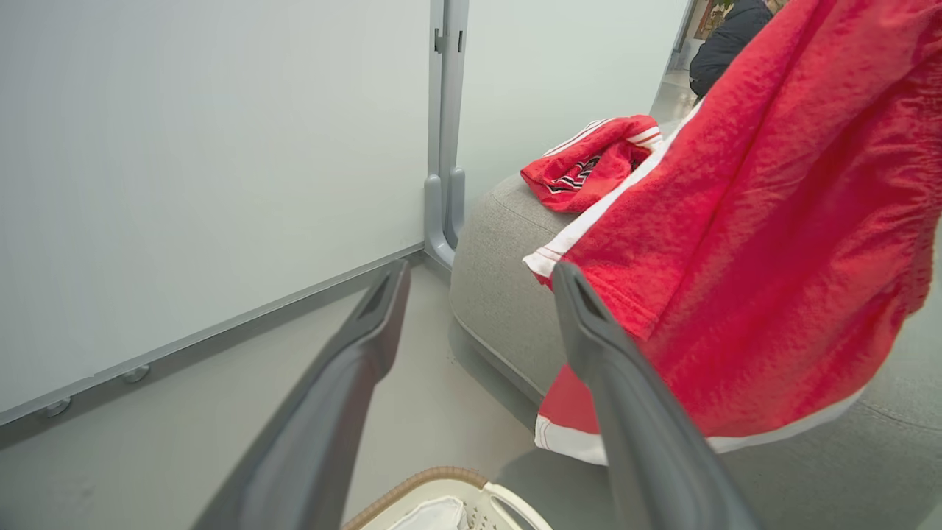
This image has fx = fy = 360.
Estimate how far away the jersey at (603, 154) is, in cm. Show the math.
True span ≈ 16.3 cm
Opposite edges: (538, 199), (655, 120)
Span in the image = sqrt((655 - 538)^2 + (199 - 120)^2) = 141 px
Depth = focal length * true span / span in the image = 360 * 16.3 / 141 = 41.6 cm
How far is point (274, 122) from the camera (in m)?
0.515
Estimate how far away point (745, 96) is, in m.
0.190
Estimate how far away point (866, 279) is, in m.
0.171
